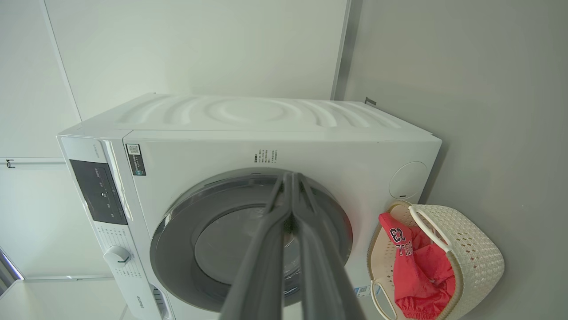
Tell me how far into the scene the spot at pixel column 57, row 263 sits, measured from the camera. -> 1.053 m
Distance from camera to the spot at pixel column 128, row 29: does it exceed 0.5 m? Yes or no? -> yes
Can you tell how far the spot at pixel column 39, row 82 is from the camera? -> 0.745 m
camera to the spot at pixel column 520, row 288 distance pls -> 0.292 m
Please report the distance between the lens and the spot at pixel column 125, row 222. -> 0.372 m
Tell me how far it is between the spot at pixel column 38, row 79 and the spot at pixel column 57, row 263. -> 0.916 m
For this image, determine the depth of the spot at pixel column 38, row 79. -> 0.739 m
